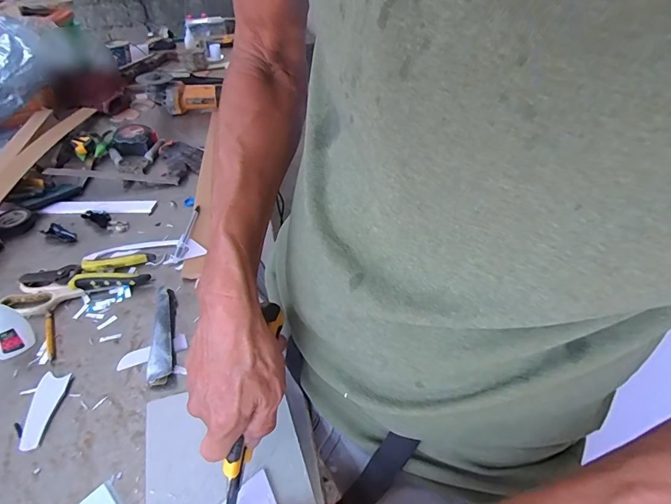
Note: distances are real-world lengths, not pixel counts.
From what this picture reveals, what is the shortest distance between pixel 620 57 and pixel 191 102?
1.031 meters

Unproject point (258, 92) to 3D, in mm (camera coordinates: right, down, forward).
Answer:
(-68, -138, 344)

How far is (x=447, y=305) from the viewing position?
21.9 centimetres

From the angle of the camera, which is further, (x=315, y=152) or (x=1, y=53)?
(x=1, y=53)

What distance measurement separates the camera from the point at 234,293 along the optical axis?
0.937 feet

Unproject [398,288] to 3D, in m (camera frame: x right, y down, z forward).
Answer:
(0.036, 0.021, 0.238)

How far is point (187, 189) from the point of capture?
0.736 meters

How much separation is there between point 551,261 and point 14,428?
0.482m

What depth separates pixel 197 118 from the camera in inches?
39.16

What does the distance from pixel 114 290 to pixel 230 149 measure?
1.022ft

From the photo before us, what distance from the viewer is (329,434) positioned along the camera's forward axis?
405 millimetres

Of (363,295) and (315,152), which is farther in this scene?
(315,152)

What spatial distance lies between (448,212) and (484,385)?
117mm

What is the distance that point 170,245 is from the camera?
23.13 inches

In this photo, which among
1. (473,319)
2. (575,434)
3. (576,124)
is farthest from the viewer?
(575,434)

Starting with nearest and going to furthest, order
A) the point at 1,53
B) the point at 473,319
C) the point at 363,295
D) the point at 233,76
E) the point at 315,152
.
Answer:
the point at 473,319, the point at 363,295, the point at 315,152, the point at 233,76, the point at 1,53

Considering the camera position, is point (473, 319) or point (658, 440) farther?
point (658, 440)

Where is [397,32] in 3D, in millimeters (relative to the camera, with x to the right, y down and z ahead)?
(25, -92, 173)

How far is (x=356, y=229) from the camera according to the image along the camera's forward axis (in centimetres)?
25.8

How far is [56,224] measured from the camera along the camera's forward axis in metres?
0.629

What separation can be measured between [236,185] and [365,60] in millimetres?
162

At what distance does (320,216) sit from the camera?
27.0 centimetres

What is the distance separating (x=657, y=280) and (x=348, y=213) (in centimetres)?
15.0
